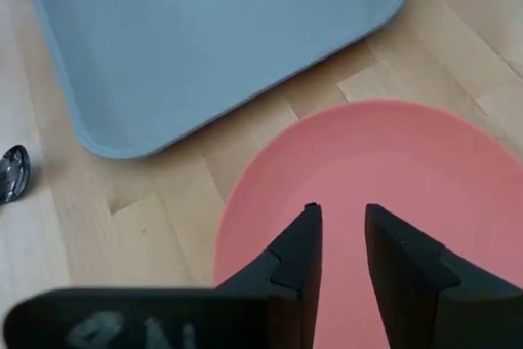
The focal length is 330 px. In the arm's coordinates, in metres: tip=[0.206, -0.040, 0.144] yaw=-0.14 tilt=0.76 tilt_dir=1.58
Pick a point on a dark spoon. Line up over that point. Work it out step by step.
Dark spoon: at (13, 169)
Where the gripper would land: (351, 268)
Gap right in the picture ≈ -0.306 m
Gap up in the picture ≈ 0.087 m
Picture right, in the arm's axes = (cos(yaw), sin(yaw)) = (cos(-0.14), sin(-0.14)) = (0.990, -0.140)
Picture up, in the arm's axes = (-sin(yaw), cos(yaw)) = (0.140, 0.990)
Move = gap right × picture right + gap up × picture up = -0.306 × (0.990, -0.140) + 0.087 × (0.140, 0.990) = (-0.291, 0.129) m
Goal = tip + move = (0.206, -0.040) + (-0.291, 0.129) = (-0.085, 0.089) m
Length of the move = √((-0.291)² + 0.129²) = 0.318 m
Lined up before moving (within 0.02 m)? 0.318 ≥ 0.02, so no
